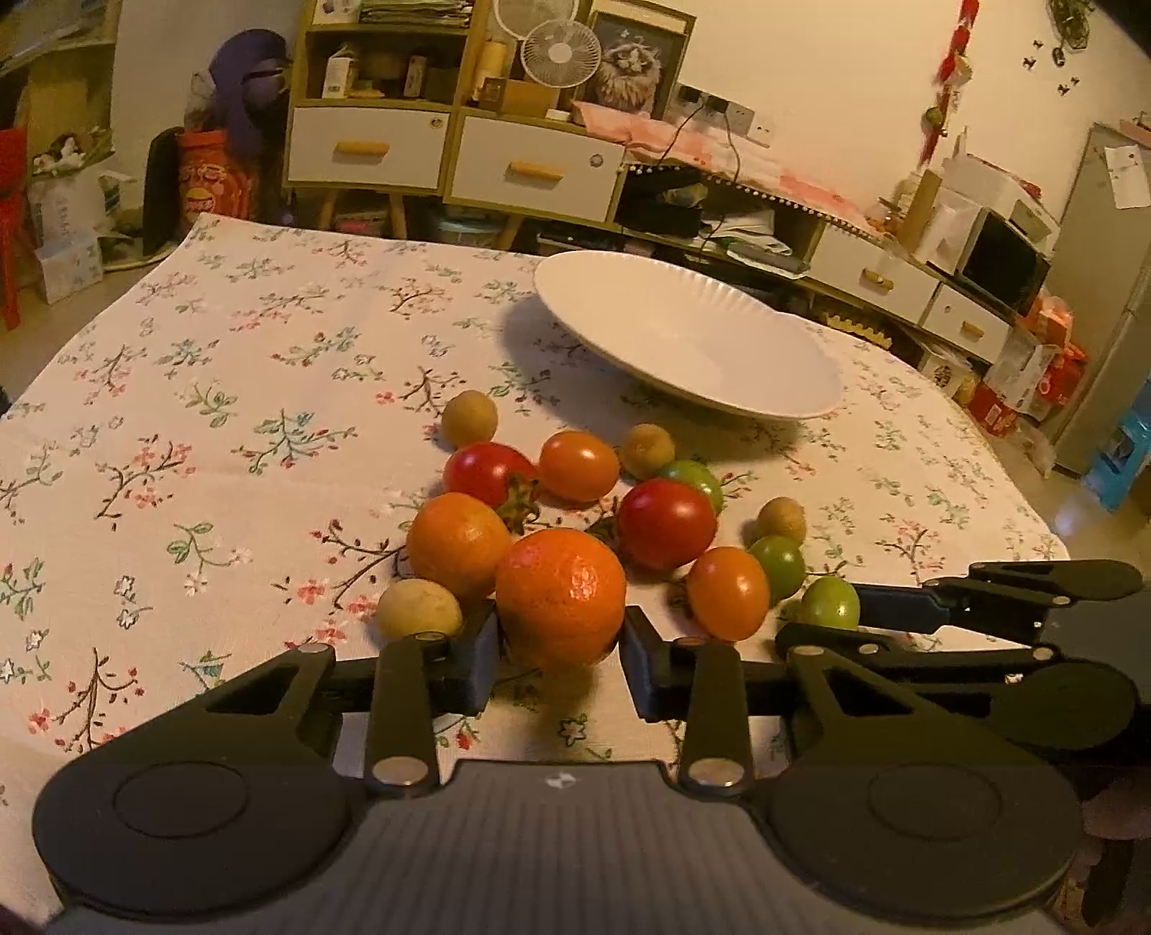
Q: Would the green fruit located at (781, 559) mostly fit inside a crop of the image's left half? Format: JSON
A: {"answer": "no"}
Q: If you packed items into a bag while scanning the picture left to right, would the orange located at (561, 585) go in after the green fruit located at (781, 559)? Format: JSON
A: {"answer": "no"}
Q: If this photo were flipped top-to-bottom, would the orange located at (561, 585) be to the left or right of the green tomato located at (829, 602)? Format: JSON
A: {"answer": "left"}
